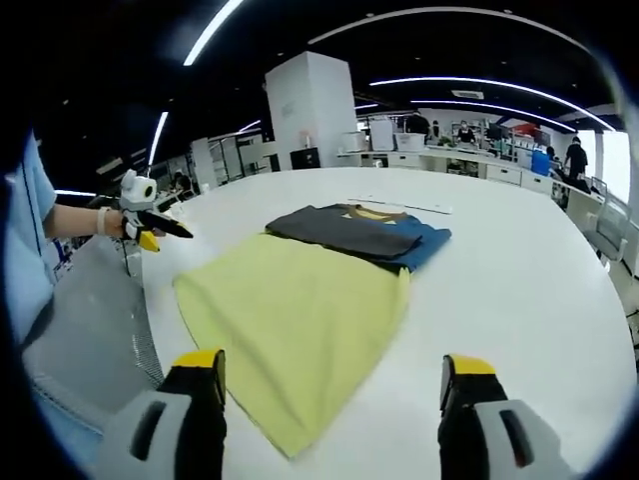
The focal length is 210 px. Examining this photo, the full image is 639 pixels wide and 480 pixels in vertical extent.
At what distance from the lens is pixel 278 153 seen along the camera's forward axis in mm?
3101

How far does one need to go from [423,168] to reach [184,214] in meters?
2.43

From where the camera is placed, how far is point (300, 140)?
2728mm

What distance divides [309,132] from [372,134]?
3.054 feet

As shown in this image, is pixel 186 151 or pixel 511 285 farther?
pixel 186 151

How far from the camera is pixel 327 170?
117.8 cm

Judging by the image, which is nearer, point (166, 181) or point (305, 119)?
point (305, 119)

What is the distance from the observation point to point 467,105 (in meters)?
4.07

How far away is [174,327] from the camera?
222mm

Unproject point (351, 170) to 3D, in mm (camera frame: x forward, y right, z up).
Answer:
(1094, 114, 477)

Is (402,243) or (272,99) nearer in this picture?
(402,243)

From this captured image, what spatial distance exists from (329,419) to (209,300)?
0.763 feet

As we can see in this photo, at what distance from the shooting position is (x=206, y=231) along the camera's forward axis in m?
0.55

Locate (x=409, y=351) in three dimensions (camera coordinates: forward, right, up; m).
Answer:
(0.168, 0.071, -0.085)

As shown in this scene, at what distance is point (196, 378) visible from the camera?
6.8 centimetres

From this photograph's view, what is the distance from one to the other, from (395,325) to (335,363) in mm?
71

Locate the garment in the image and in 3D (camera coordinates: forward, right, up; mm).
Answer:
(359, 232), at (371, 51, 43)

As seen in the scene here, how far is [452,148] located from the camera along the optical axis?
3733 millimetres

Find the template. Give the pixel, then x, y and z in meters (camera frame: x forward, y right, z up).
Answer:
[291, 320], at (0.219, -0.044, -0.069)
